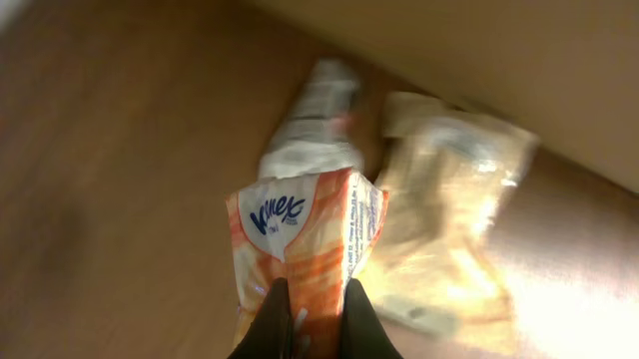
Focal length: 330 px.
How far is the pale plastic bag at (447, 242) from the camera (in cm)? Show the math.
True size ≈ 21.2 cm
Endpoints: (433, 333), (469, 113)
Size in the image = √((469 - 433)² + (333 - 113)²) = 223 px
Depth = focal length × true size / size in the image = 330 × 21.2 / 223 = 31.4 cm
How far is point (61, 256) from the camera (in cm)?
26.0
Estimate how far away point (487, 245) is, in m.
0.318
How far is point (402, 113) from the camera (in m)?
0.329
